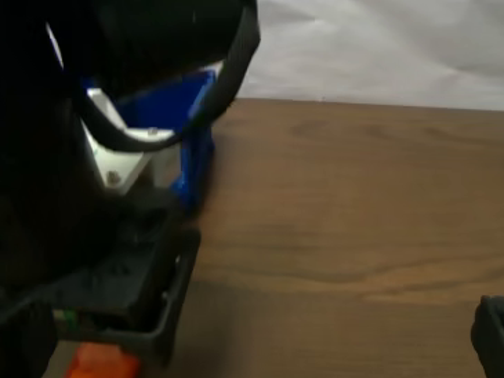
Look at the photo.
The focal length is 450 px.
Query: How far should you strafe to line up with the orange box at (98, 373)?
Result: left 3.8 inches
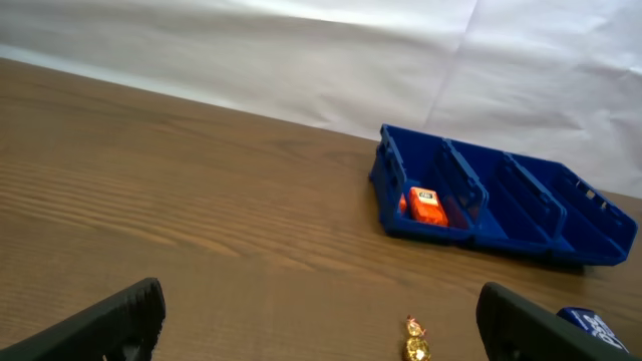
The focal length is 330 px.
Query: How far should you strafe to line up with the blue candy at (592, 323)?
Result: right 10.1 inches
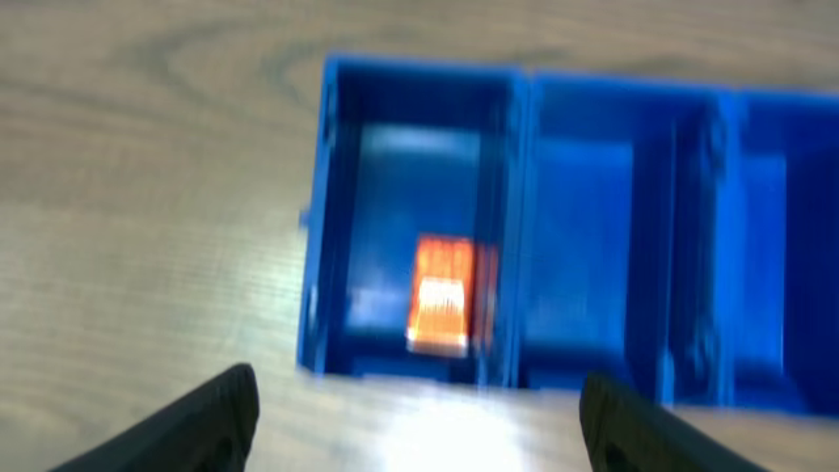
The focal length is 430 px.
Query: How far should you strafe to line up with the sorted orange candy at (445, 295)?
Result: right 0.4 inches
